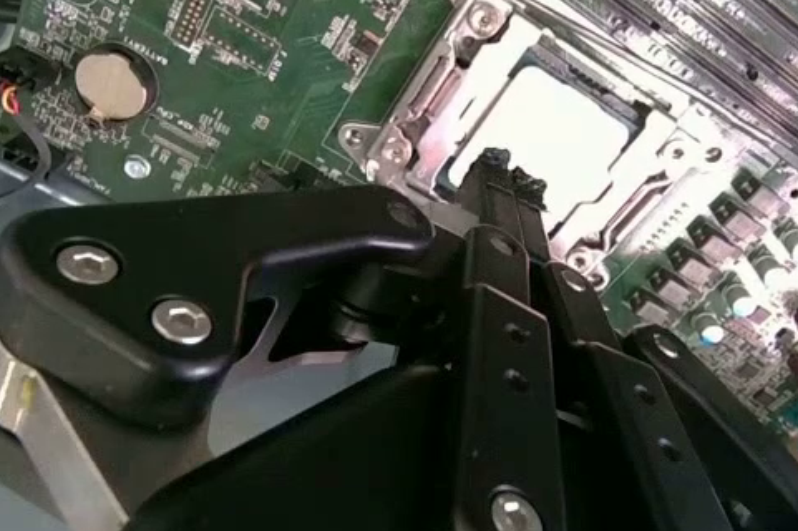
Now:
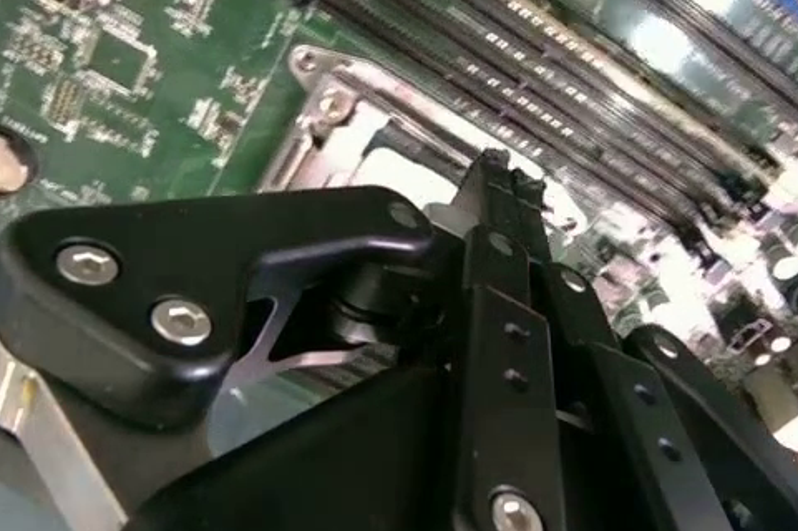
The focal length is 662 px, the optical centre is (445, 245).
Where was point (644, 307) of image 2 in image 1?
[777, 248]
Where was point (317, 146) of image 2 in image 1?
[461, 66]
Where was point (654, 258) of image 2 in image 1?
[794, 193]
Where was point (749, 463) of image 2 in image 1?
on the gripper
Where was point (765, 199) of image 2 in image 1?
out of view
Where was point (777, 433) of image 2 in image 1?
out of view
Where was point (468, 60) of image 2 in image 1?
out of view
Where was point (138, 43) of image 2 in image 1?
out of view
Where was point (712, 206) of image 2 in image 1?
out of view
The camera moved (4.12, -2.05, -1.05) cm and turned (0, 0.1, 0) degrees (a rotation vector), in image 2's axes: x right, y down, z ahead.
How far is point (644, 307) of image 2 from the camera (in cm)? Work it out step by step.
Match in image 1: (777, 248)
Lens distortion: small
Without the rotation = (777, 248) rotated by (0, -0.1, 0) degrees = (776, 248)
Disparity in x = 776 − 644 = 132 px
Pixels from centre = 776 − 445 = 331 px
Depth = (focal length × move right − pixels from centre × move ahead) / disparity = (662 × 4.12 − 331 × (-1.05)) / 132 = (2727.44 − (-347.55)) / 132 = 3074.99 / 132 = 23.3 cm
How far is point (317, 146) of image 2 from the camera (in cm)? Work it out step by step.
Match in image 1: (461, 66)
Lens distortion: small
Without the rotation = (461, 66) rotated by (0, -0.1, 0) degrees = (460, 66)
Disparity in x = 460 − 317 = 143 px
Pixels from centre = 460 − 445 = 15 px
Depth = (focal length × move right − pixels from centre × move ahead) / disparity = (662 × 4.12 − 15 × (-1.05)) / 143 = (2727.44 − (-15.75)) / 143 = 2743.19 / 143 = 19.2 cm
